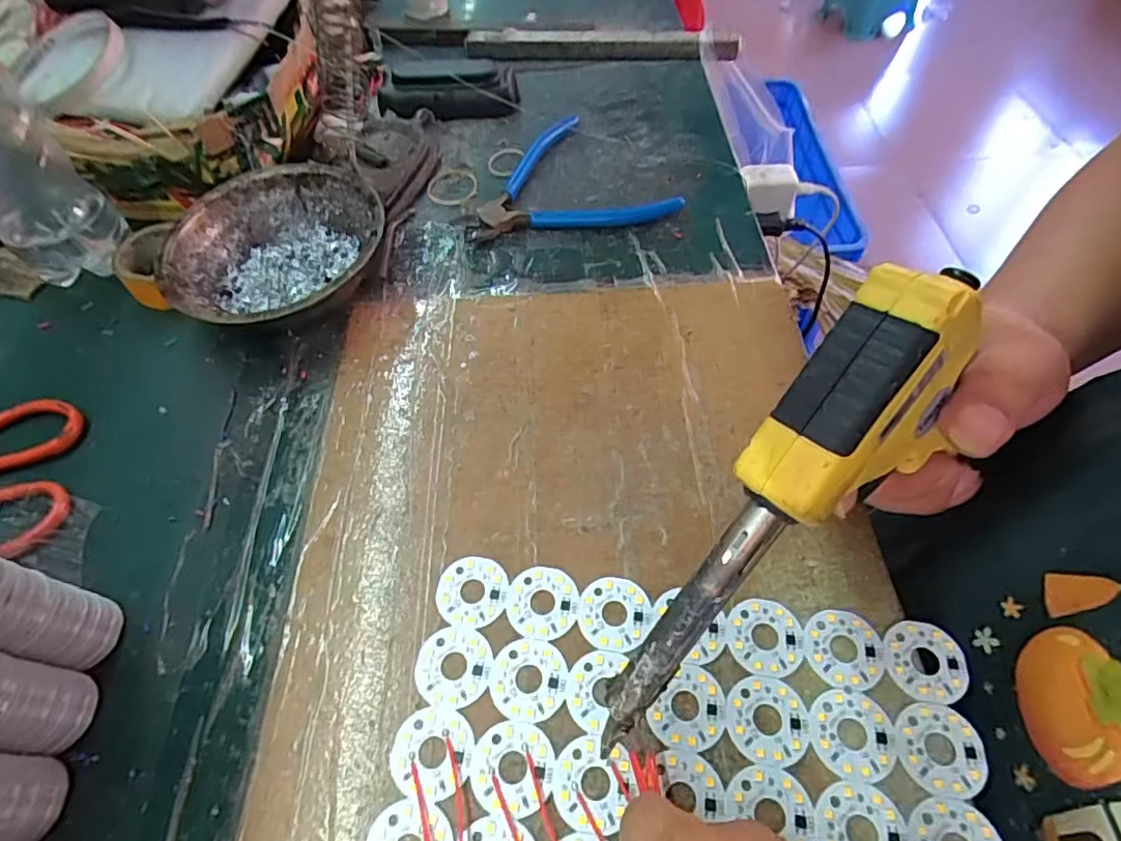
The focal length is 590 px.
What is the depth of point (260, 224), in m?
0.33
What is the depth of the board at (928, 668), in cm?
23.1
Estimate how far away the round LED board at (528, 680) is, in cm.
23.2
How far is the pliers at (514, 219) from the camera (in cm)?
41.9
